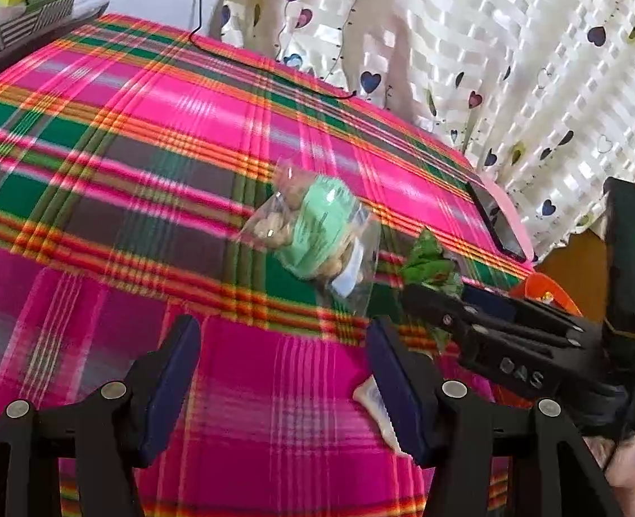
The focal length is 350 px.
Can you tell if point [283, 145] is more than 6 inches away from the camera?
yes
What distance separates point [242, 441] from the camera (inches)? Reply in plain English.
It's 6.0 inches away.
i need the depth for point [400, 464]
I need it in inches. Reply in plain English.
Roughly 7.3 inches from the viewpoint.
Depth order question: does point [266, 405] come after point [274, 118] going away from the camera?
no
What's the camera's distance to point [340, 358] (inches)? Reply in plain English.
The camera is 8.4 inches from point [340, 358].
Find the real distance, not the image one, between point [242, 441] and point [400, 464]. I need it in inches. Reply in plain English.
About 4.0 inches apart.
